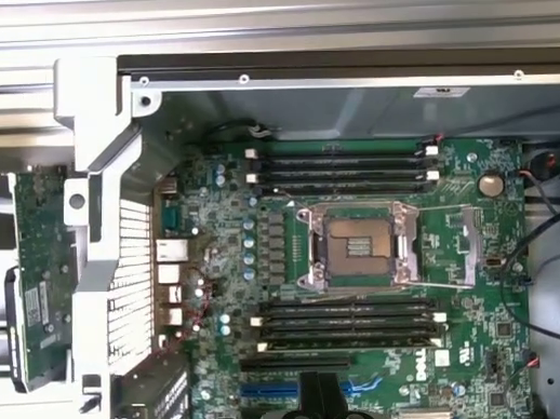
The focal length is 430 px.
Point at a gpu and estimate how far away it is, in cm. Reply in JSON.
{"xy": [40, 276], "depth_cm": 30.7}
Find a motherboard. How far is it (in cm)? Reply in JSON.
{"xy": [461, 321], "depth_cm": 35.5}
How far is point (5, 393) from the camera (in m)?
0.376
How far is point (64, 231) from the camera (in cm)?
33.6
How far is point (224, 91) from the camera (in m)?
0.218
